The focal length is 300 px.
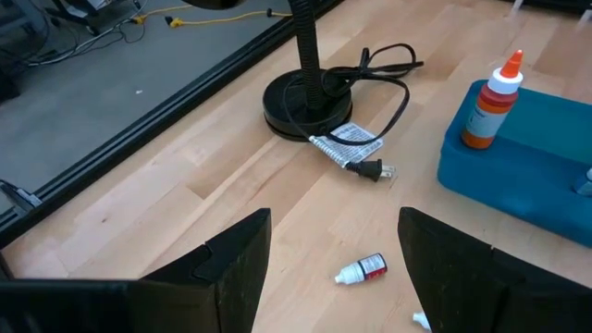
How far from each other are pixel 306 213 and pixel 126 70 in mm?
2458

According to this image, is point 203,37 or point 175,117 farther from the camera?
point 203,37

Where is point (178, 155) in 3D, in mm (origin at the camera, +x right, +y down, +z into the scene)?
(-165, -19, 412)

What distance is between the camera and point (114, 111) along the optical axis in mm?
1958

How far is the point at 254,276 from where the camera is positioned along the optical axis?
0.288 feet

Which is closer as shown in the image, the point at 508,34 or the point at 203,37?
the point at 508,34

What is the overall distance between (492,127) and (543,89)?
170 mm

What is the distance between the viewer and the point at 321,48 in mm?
540

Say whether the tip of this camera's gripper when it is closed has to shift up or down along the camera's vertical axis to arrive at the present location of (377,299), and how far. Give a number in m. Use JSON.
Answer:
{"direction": "down", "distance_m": 0.100}

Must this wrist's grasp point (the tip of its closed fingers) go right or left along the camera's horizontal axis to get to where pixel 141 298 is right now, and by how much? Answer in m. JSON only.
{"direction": "left", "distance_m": 0.033}

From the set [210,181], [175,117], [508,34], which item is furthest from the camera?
[508,34]

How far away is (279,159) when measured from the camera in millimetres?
390

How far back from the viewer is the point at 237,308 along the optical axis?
3.03 inches

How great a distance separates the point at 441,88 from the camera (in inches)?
17.49

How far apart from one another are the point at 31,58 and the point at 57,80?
1.266ft

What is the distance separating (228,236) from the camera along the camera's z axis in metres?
0.083

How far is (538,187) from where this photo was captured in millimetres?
259

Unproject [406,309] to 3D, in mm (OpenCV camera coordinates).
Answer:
(97, 126, 267)

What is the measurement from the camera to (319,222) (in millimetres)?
328

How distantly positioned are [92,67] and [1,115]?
2.190 feet

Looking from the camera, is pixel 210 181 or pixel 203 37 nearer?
pixel 210 181

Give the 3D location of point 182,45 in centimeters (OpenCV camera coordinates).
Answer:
(-93.8, -100.0, 240.4)

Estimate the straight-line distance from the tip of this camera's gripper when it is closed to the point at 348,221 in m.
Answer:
0.224

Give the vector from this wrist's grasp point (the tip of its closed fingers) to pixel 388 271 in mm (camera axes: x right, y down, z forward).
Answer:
(77, 79, 179)

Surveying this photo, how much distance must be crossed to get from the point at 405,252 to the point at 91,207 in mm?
403

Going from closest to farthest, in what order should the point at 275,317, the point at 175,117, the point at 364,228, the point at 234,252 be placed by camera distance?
the point at 234,252 → the point at 275,317 → the point at 364,228 → the point at 175,117

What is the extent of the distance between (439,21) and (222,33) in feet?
7.472
